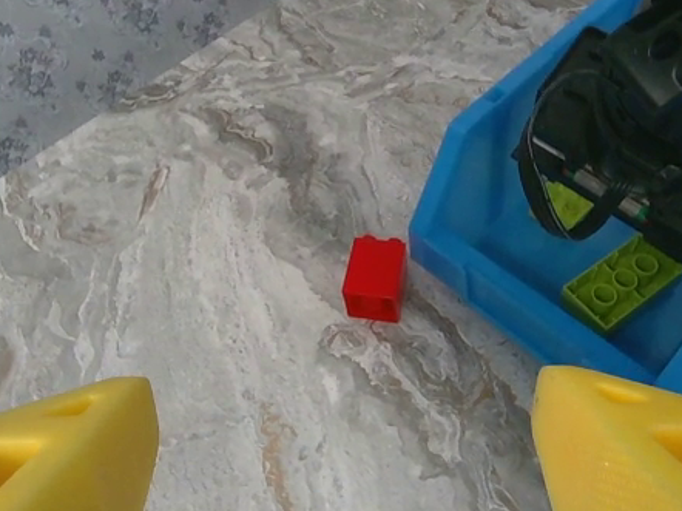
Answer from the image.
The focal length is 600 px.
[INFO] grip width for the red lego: 3.4 cm.
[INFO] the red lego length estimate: 4.8 cm.
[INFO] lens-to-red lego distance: 35.4 cm.
